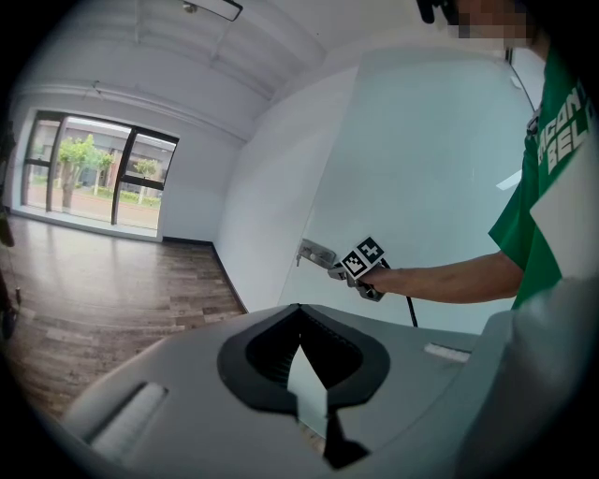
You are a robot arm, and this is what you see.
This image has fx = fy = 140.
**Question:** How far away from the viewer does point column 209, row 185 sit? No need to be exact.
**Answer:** 202 centimetres

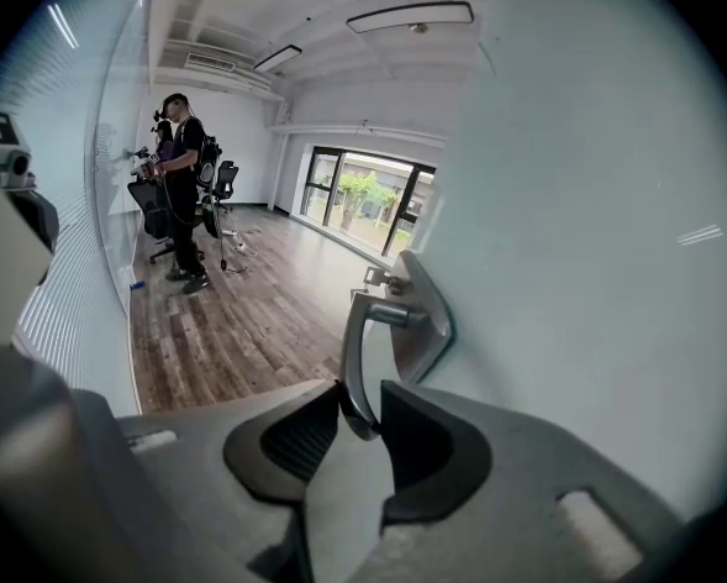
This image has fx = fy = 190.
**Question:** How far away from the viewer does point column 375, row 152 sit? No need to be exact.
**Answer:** 264 centimetres

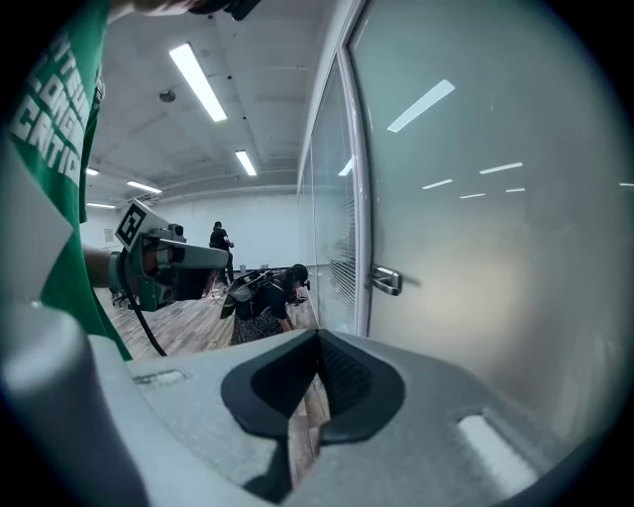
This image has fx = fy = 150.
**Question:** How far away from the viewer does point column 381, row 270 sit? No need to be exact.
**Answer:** 50 centimetres

